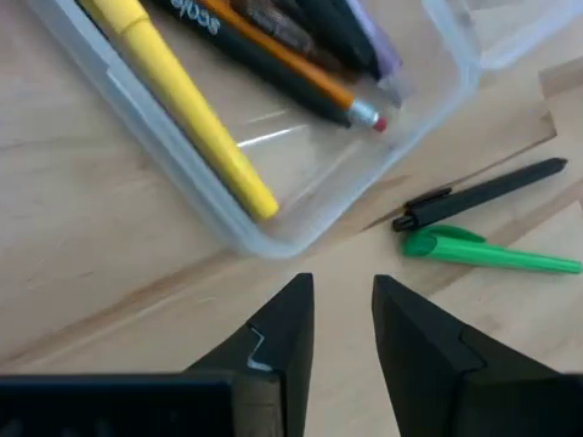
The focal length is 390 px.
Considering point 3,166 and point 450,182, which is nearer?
point 3,166

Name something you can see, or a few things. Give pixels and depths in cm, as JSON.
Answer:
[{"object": "yellow pen", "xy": [179, 90], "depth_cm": 12.8}, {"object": "orange pencil", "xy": [324, 84], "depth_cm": 16.0}]

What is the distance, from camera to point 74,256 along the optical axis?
126 mm

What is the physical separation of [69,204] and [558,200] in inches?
10.34

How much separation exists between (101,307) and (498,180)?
0.657 ft

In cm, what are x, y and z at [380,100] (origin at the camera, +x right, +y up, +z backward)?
(4.3, 5.6, -18.6)

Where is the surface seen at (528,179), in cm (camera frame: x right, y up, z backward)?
(13.7, 2.3, -22.1)

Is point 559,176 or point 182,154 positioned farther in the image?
point 559,176

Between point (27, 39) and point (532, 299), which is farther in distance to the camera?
point (532, 299)

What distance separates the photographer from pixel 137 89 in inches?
5.47

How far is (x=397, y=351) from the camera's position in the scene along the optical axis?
83 millimetres

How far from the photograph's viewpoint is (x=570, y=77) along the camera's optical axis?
0.261 meters

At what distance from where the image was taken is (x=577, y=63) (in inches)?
10.53

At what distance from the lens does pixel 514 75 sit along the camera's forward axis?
0.767 feet

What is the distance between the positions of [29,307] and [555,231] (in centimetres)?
26.7

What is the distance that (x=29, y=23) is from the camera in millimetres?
128

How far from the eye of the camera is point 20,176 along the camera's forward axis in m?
0.122

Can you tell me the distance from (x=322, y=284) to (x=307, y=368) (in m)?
0.076
